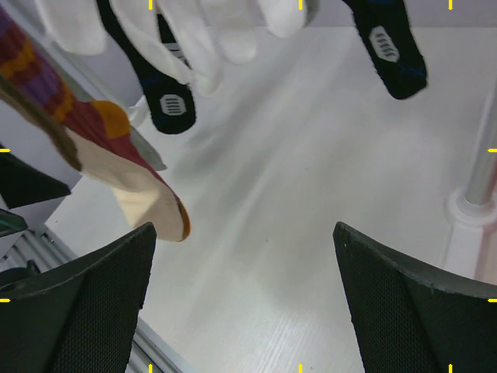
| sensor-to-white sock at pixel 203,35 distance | 180 mm |
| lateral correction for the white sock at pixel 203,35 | left |
